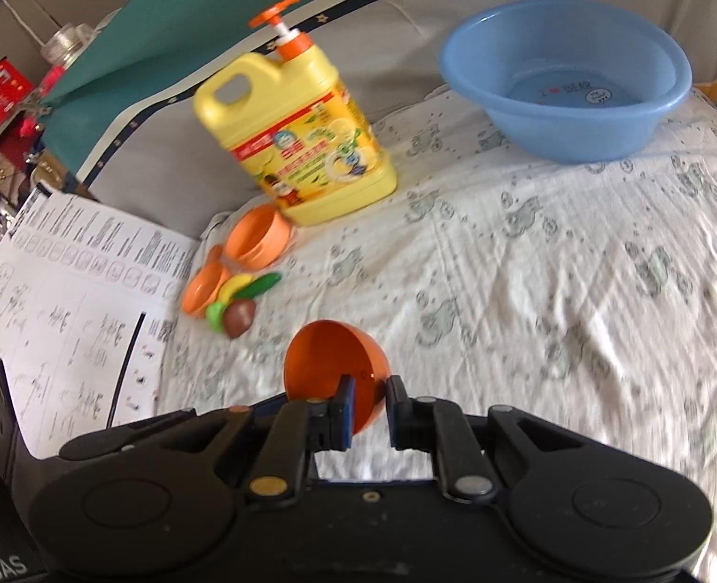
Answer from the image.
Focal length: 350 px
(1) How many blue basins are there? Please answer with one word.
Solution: One
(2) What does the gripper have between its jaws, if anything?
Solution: An orange bowl
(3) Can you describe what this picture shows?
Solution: A black gripper is at work over a pale patterned cloth, with orange dishes, small colourful toy-like pieces, a yellow pump bottle, a blue basin and printed paper around it.
(4) Which is further into the scene, the spot seen at (x=75, y=309) or point (x=245, y=335)?
Solution: spot seen at (x=75, y=309)
